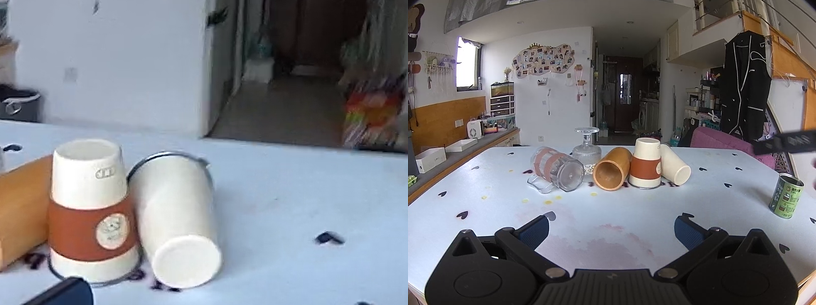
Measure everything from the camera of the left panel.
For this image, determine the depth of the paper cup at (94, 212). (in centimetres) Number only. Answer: 38.9
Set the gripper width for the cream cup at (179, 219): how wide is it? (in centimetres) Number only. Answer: 6.6
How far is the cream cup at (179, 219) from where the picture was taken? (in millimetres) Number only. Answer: 405
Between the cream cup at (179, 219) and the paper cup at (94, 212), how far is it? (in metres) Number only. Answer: 0.067
